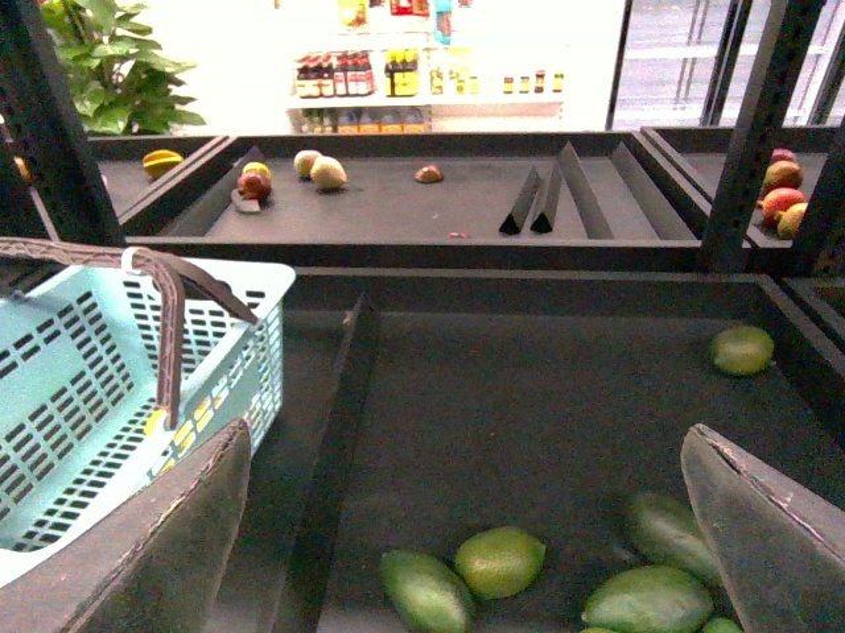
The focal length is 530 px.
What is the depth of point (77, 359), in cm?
63.1
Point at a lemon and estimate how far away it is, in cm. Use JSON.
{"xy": [499, 561], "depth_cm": 46.0}
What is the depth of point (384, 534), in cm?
53.5
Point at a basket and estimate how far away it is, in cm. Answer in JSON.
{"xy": [124, 372], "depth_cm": 69.8}
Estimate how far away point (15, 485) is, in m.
0.56
